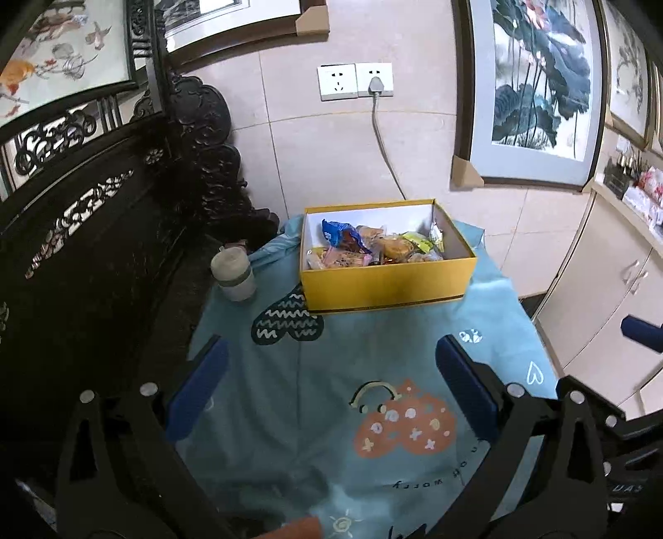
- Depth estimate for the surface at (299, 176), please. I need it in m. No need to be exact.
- 0.63 meters.
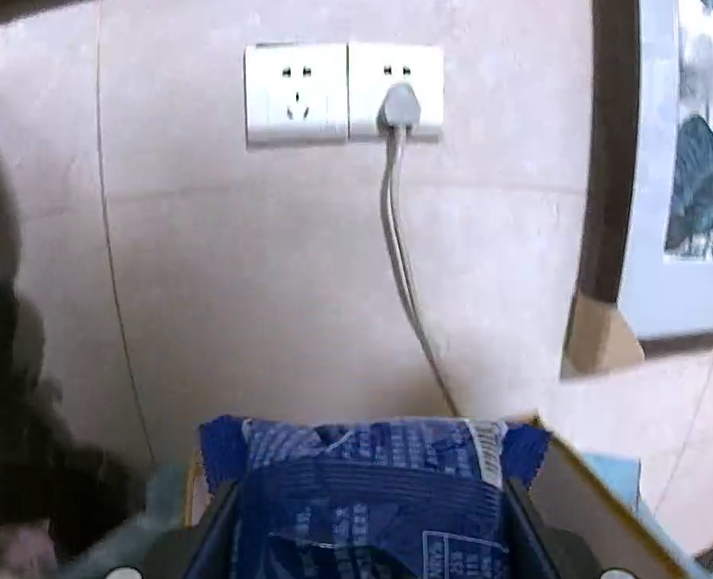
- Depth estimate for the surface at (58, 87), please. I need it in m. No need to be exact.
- 0.34 meters.
